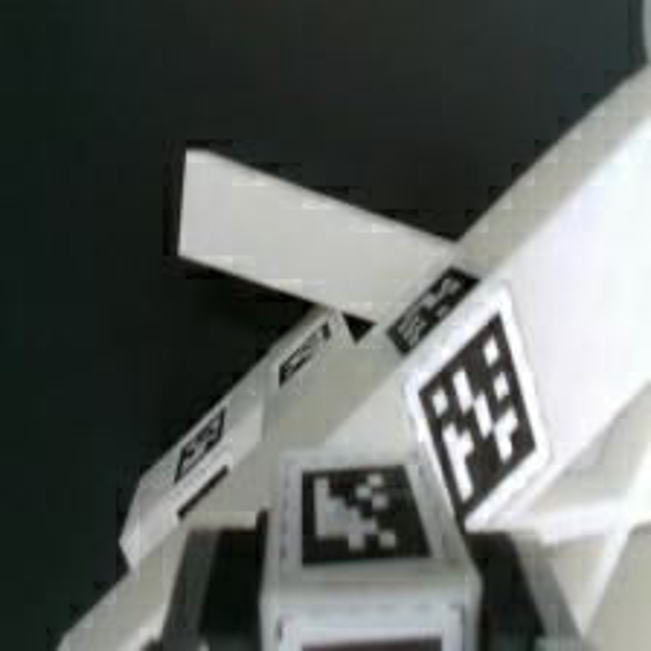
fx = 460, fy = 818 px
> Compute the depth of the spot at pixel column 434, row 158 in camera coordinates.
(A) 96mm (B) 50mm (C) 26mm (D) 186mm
(D) 186mm
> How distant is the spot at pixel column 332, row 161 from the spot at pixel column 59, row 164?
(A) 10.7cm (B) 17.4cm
(A) 10.7cm
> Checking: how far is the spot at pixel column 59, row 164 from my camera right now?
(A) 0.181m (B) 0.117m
(A) 0.181m
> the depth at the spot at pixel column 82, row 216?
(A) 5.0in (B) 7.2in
(B) 7.2in
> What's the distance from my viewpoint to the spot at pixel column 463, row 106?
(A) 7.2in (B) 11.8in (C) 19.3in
(A) 7.2in
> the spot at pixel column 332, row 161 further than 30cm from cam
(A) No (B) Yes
(A) No
